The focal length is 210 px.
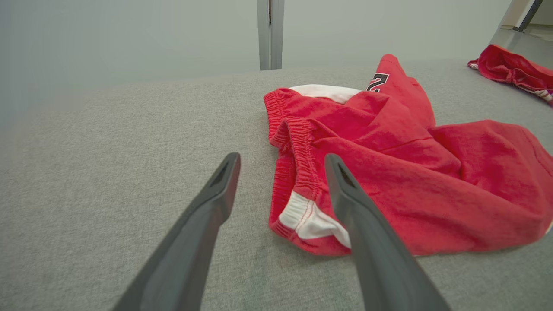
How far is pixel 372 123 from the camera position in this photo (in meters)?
0.185

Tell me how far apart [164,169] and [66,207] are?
0.274ft

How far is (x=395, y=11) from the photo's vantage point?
69.9cm

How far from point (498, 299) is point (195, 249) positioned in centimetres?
21.2

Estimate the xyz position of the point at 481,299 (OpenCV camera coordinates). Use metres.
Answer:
(0.144, 0.107, 0.137)

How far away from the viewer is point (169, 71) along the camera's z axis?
64.3cm

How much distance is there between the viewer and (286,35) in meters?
0.667

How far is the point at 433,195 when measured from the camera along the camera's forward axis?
0.146 metres

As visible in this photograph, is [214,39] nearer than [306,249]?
No

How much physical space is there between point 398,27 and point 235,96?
0.749 m

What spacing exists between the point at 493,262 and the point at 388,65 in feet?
0.686

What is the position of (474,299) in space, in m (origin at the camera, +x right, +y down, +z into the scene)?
(0.138, 0.107, 0.137)

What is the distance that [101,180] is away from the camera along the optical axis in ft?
0.631

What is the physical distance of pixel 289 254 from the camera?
5.96 inches

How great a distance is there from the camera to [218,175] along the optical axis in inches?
3.52

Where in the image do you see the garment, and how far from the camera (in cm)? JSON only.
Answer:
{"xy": [410, 172], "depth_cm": 15.0}

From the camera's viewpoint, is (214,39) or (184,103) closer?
(184,103)

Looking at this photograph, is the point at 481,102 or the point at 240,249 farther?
the point at 481,102
